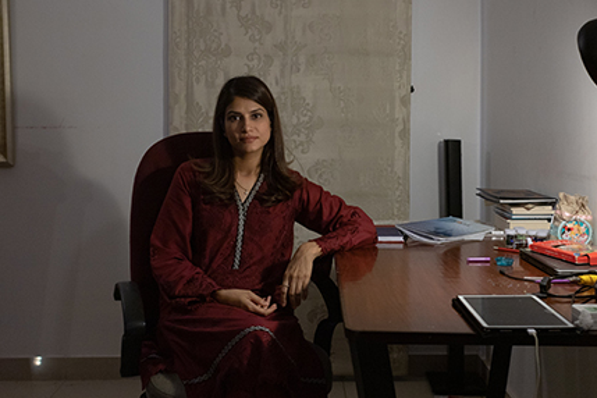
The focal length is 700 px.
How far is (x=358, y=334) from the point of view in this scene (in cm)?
109

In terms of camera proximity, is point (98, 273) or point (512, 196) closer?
point (512, 196)

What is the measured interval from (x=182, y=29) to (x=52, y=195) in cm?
92

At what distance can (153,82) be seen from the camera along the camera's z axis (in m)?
3.06

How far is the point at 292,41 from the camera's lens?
299 centimetres

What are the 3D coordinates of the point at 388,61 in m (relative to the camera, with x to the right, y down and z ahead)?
(0.39, -0.59, 2.99)

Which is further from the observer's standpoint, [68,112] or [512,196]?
[68,112]

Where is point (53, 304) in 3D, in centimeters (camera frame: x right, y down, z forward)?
(-108, 46, 313)

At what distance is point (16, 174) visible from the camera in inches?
122

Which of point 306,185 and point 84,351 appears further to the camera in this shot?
point 84,351

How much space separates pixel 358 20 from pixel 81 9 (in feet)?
3.87

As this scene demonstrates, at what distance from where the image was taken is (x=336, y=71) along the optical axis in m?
3.00

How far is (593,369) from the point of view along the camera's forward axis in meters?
1.85

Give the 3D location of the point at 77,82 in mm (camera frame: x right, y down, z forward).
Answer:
(-947, -498, 3067)

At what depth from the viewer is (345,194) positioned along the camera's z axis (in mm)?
3023

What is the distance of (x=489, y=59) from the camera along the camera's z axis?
2.97 meters

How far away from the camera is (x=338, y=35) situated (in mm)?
2993

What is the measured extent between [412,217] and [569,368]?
119 centimetres

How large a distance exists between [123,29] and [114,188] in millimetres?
681

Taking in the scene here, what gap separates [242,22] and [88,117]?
781 mm

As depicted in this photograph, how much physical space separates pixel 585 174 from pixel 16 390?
2.42 m
